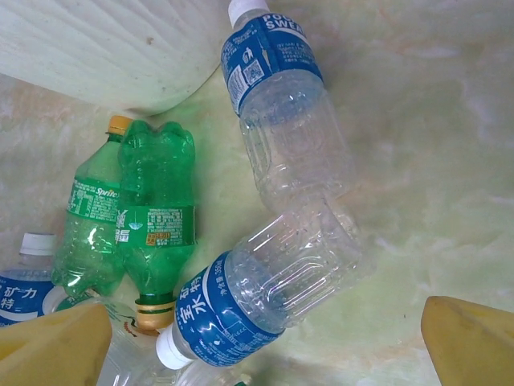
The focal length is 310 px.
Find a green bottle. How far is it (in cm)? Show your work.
Position in the image: (156, 211)
Edge pixels: (155, 130), (155, 328)
Span in the image = 328 - 130 = 198 px
Actual span ≈ 15.4 cm
Depth = focal length * actual span / span in the image = 310 * 15.4 / 198 = 24.1 cm
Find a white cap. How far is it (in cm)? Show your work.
Position in the image: (38, 244)
Edge pixels: (38, 233), (38, 255)
Span in the image = 255 - 233 = 22 px
Actual span ≈ 2.2 cm
Depth = focal length * actual span / span in the image = 310 * 2.2 / 22 = 31.0 cm
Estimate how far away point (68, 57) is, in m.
0.210
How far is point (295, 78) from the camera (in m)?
0.188
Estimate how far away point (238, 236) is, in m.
0.254
